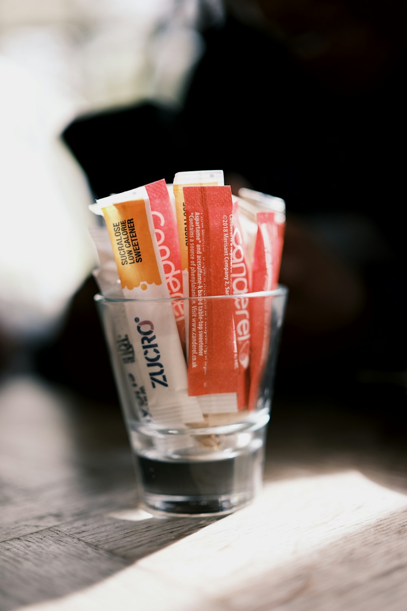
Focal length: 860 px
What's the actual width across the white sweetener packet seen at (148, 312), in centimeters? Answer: 1.7cm.
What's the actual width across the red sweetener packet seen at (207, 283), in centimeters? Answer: 1.5cm.
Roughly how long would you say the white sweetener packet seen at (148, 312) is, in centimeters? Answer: 8.8cm.
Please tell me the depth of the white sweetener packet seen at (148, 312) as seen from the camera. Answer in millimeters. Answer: 319mm.
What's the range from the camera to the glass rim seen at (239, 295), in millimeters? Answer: 319mm.
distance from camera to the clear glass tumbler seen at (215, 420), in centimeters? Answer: 32.0cm.
